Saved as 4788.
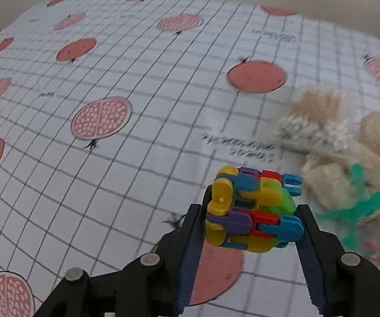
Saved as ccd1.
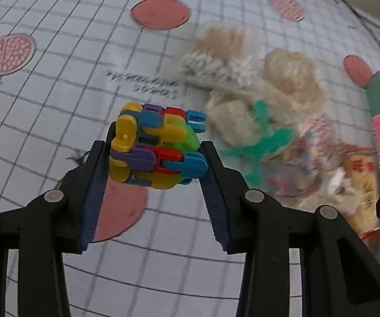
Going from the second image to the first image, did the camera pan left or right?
left
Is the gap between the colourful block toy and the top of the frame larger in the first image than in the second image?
yes
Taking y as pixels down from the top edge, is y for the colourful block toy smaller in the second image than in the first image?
yes
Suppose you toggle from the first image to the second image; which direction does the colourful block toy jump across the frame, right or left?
left
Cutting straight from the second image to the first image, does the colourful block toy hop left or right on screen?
right
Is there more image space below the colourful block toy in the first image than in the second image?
no
